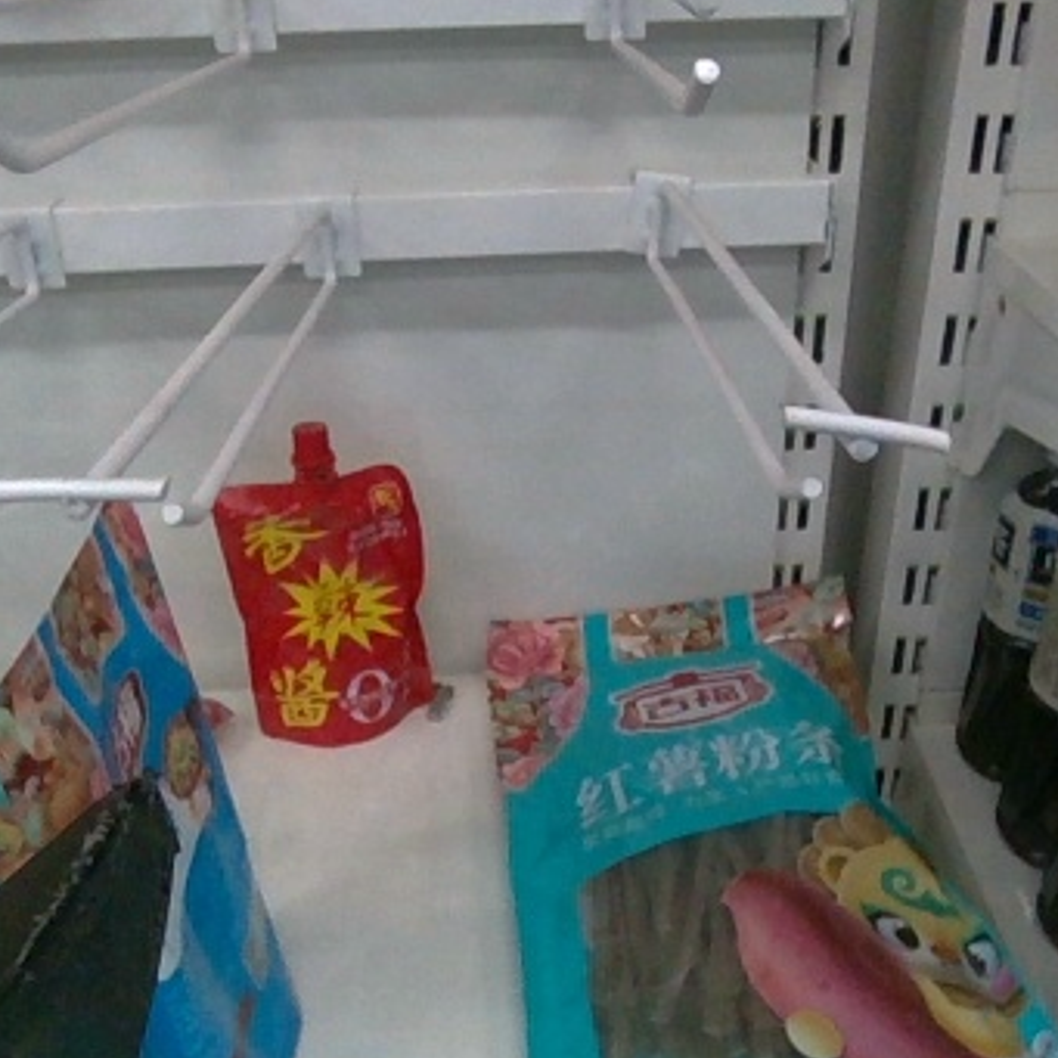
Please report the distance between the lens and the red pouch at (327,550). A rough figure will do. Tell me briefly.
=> Measured from the camera, the red pouch at (327,550) is 61 centimetres away.
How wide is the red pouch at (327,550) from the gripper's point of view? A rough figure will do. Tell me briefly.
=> The estimated width of the red pouch at (327,550) is 9 centimetres.
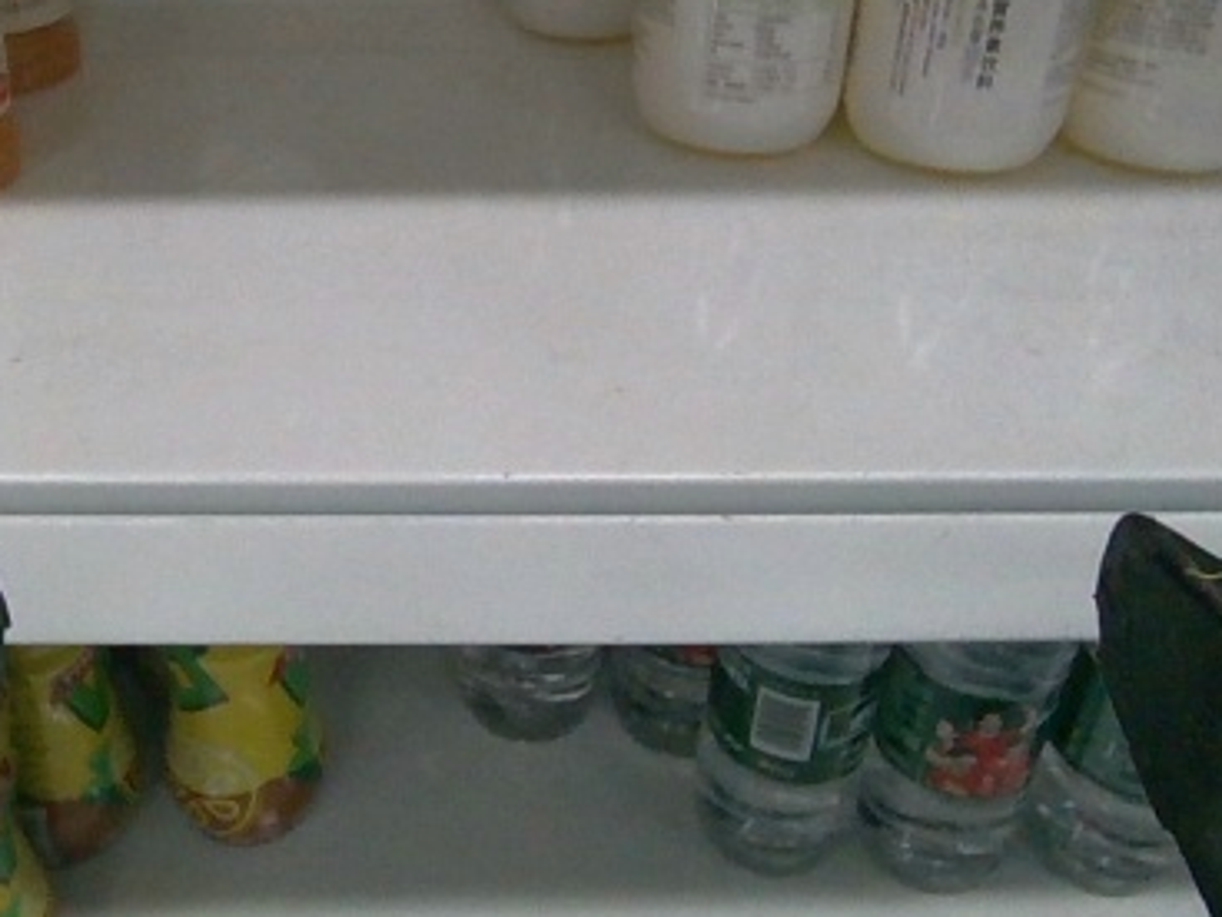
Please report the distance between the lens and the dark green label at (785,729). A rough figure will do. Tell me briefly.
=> Measured from the camera, the dark green label at (785,729) is 49 centimetres away.
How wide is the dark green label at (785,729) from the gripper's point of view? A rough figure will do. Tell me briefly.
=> The estimated width of the dark green label at (785,729) is 6 centimetres.
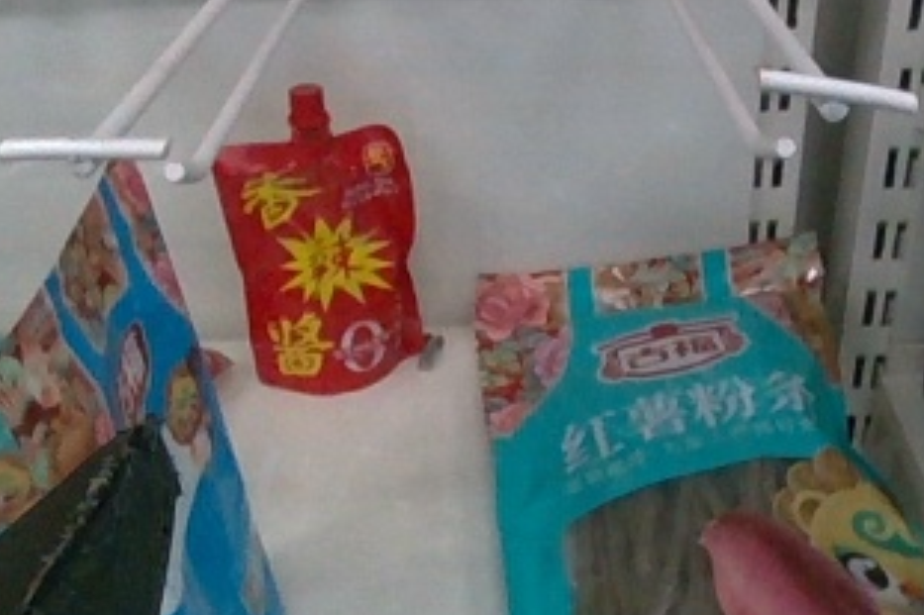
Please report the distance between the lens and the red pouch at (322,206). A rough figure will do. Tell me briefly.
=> Measured from the camera, the red pouch at (322,206) is 61 centimetres away.
